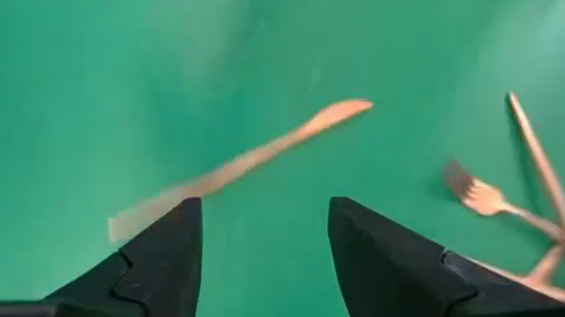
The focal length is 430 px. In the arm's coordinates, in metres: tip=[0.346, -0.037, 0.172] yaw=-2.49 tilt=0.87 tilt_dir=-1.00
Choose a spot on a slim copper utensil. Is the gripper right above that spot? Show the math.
Slim copper utensil: at (136, 218)
Spot straight below the gripper: (216, 315)
Gap right in the image: about -0.055 m
Gap up in the image: about 0.061 m
Image right, in the arm's axes = (cos(yaw), sin(yaw)) = (cos(-2.49), sin(-2.49)) = (-0.795, -0.606)
Image up, in the arm's axes = (-sin(yaw), cos(yaw)) = (0.606, -0.795)
Move = gap right * image right + gap up * image up = -0.055 * (-0.795, -0.606) + 0.061 * (0.606, -0.795) = (0.081, -0.015) m
Target = tip + move = (0.346, -0.037) + (0.081, -0.015) = (0.427, -0.052) m
Length of the move = sqrt(0.081^2 + (-0.015)^2) = 0.082 m
Lined up (within 0.02 m)? 0.082 >= 0.02, so no
